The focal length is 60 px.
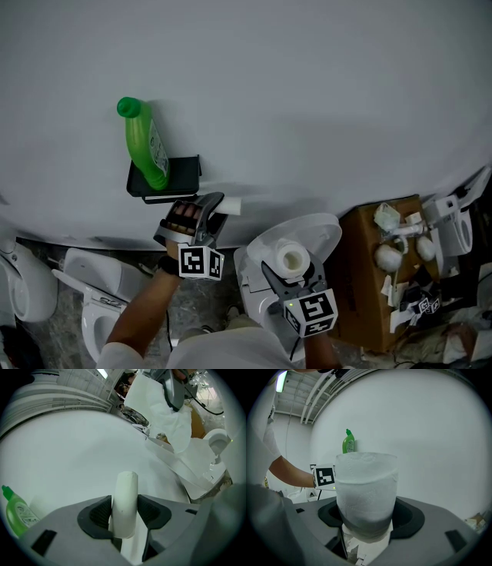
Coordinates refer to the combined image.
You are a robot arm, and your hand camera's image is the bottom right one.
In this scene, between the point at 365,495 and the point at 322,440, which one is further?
the point at 322,440

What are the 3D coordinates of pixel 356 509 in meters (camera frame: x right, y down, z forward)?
(-0.016, 0.053, 0.062)

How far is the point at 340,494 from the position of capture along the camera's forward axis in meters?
0.066

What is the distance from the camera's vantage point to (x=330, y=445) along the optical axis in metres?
0.579

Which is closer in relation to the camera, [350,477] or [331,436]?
[350,477]

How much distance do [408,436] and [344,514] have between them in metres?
0.357

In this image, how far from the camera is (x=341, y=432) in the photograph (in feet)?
1.562

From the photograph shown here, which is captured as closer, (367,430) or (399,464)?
(399,464)

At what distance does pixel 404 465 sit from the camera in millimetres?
257

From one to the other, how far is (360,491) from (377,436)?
0.329m

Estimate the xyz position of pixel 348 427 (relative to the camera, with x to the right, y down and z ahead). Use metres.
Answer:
(-0.177, -0.330, 0.427)

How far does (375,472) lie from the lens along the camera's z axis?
0.065 metres

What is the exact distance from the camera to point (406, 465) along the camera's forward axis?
9.96 inches

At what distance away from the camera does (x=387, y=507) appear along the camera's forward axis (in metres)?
0.070

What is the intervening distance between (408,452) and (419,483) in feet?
0.520

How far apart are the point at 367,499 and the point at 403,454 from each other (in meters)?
0.274

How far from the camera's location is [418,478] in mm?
226
